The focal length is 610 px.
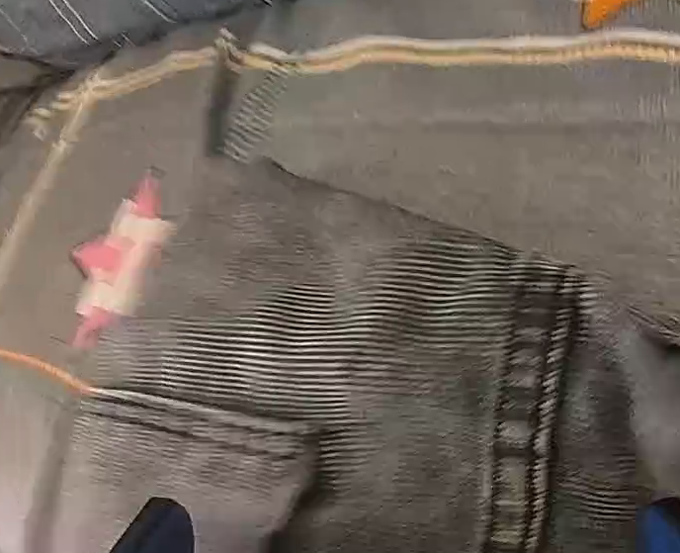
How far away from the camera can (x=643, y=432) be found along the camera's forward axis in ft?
0.343

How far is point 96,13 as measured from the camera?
335mm

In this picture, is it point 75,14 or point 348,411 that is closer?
point 348,411

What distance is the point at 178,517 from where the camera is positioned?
4.17 inches

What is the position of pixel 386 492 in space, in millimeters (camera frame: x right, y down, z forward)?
(9, 44, 118)

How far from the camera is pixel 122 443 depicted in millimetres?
154

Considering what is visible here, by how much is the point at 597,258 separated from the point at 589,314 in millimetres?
18

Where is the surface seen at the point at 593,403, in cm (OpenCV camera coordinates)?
(4.9, 2.4, 11.0)

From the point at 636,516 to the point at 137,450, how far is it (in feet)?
0.397

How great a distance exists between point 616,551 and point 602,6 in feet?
0.524

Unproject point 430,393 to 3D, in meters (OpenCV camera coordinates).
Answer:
(0.019, 0.024, 0.123)

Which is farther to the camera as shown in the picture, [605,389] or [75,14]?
[75,14]

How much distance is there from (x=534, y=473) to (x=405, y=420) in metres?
0.029

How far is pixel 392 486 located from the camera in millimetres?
118

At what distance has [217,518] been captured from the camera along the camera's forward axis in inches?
5.04

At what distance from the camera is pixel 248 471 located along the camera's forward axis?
0.130 m

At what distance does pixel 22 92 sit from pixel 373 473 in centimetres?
44.2

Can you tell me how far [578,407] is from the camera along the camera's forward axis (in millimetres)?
110

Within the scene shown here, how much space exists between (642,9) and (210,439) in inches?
6.90

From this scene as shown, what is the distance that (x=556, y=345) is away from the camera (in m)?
0.115
